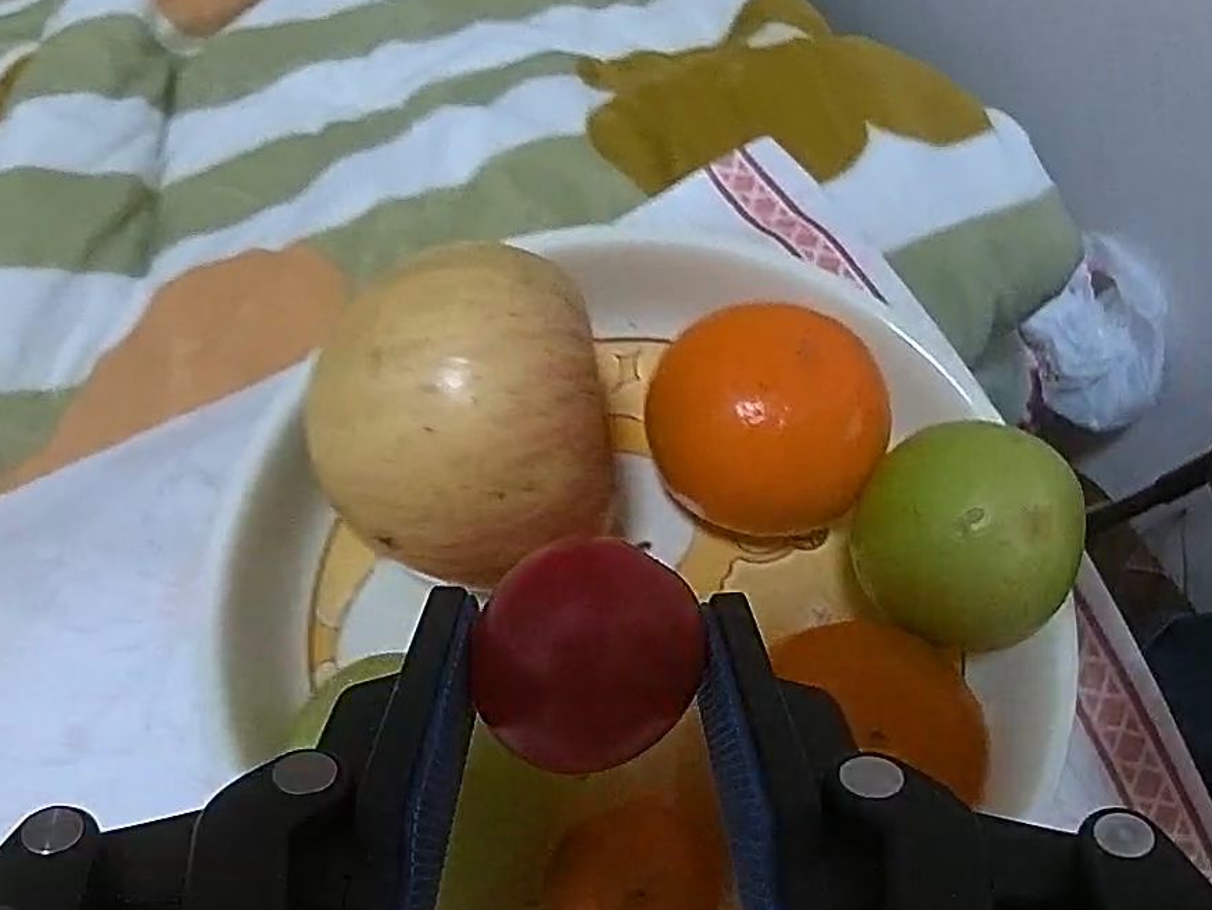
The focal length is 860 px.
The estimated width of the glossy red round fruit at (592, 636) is 3cm.
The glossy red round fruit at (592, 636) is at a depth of 10cm.
